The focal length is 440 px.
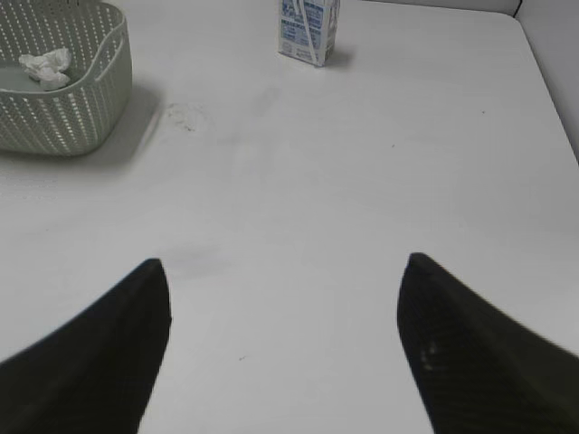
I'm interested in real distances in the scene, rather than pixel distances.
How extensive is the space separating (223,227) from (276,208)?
49 mm

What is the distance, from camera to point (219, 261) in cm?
35.7

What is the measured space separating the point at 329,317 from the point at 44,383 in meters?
0.275

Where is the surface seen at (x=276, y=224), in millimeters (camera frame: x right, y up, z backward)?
(-13, -21, -379)

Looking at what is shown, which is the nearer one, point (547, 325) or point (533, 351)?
point (533, 351)

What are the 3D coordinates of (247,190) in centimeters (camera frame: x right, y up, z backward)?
(-4.0, 0.9, -40.2)

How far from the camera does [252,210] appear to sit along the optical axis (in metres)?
0.388

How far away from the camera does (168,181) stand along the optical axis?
0.409 meters

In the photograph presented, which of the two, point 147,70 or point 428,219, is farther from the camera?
point 147,70

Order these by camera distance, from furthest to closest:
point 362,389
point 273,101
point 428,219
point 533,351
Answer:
point 273,101 → point 428,219 → point 362,389 → point 533,351

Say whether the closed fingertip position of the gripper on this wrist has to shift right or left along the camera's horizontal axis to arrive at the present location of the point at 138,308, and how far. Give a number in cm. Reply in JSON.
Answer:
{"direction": "left", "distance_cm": 3.2}

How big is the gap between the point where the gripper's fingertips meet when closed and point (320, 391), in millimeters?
204

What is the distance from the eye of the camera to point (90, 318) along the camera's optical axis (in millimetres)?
87

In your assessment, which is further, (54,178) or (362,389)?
(54,178)

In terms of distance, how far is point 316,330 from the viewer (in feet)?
1.057

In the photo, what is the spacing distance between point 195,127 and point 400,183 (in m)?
0.211

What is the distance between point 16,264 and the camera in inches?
14.06

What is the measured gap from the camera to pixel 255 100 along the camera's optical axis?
1.566ft

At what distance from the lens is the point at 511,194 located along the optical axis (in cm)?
39.6

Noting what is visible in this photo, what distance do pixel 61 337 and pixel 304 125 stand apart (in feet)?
1.281

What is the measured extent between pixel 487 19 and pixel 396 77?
0.176 metres

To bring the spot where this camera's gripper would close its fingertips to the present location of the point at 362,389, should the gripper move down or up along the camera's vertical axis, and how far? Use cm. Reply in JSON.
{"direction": "down", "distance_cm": 10.0}

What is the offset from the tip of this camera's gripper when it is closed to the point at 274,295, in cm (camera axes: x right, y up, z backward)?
(-1.2, -4.7, -21.8)

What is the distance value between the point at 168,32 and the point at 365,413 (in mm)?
484

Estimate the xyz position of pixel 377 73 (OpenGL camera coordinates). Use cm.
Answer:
(9.8, 14.4, -50.4)

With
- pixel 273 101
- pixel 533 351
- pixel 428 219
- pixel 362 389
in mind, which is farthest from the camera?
pixel 273 101

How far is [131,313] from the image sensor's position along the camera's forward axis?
9.3 cm
